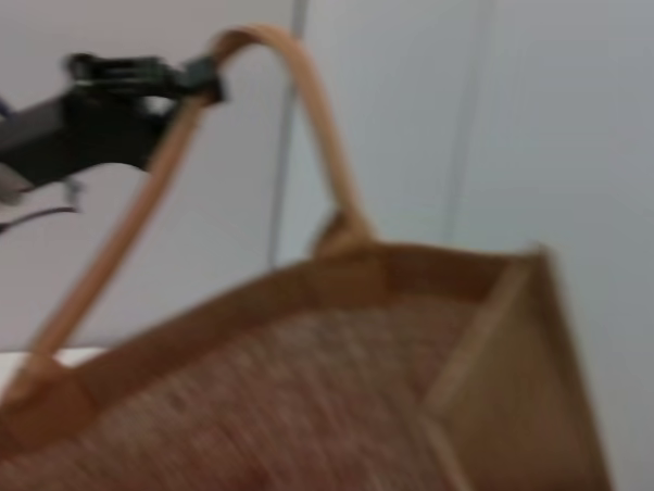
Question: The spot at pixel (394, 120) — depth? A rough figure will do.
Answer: Estimated at 73 centimetres.

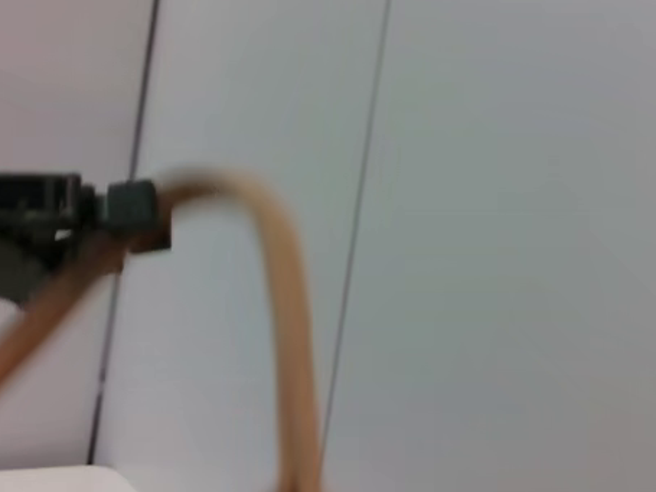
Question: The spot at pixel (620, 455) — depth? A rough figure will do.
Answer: Estimated at 45 centimetres.

